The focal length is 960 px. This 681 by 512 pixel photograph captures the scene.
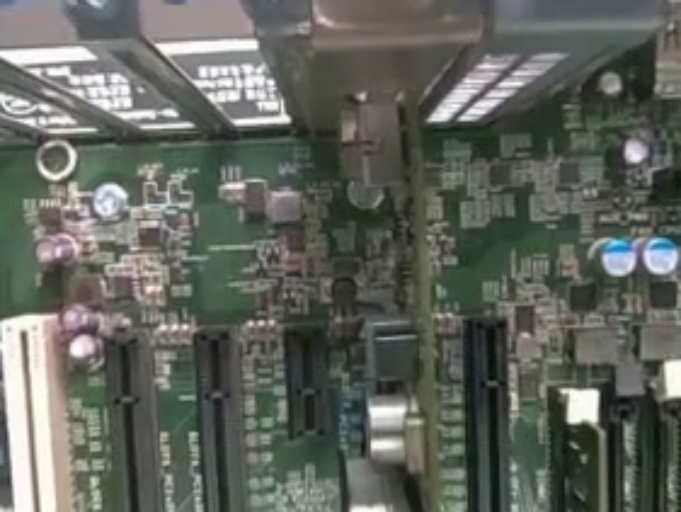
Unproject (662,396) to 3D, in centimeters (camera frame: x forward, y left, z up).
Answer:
(20.4, -7.0, -3.0)

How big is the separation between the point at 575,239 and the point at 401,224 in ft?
0.132

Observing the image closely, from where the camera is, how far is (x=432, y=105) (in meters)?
0.177

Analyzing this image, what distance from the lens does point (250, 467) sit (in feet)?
0.723

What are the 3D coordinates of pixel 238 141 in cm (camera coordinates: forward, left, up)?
(22.0, 2.3, 2.6)

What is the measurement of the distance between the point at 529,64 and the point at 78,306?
0.122m

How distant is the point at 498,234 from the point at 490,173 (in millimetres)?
14

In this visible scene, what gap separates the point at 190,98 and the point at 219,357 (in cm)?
7.1

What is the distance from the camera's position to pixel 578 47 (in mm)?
120

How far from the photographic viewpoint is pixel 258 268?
22.0 cm

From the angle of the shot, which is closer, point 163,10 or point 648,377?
point 163,10

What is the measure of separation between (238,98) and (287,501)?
9.9 centimetres

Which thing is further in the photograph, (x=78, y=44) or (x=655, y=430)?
(x=655, y=430)

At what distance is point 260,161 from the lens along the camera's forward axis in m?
0.220

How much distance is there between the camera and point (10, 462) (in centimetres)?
21.6

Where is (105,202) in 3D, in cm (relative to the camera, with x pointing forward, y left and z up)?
(21.8, 5.3, 1.2)

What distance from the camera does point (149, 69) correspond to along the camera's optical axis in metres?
0.135

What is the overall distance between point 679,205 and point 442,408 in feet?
0.236

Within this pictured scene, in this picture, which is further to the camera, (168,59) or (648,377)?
(648,377)

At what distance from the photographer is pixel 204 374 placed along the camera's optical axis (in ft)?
0.713

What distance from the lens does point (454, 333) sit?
0.219m
